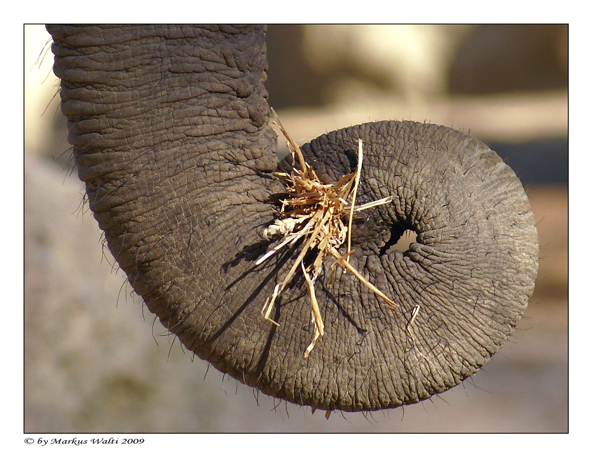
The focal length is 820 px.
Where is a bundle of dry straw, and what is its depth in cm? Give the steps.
Location: (315, 227)
Opposite edges: (274, 111), (306, 356)
Size in pixels = sqrt((306 - 274)**2 + (356 - 111)**2) = 247 px
Actual size ~ 18.0 cm
Depth = focal length * actual size / size in pixels = 820 * 18.0 / 247 = 59.8 cm
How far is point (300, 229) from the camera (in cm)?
60.1
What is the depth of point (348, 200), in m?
0.607
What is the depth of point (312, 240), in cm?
58.6
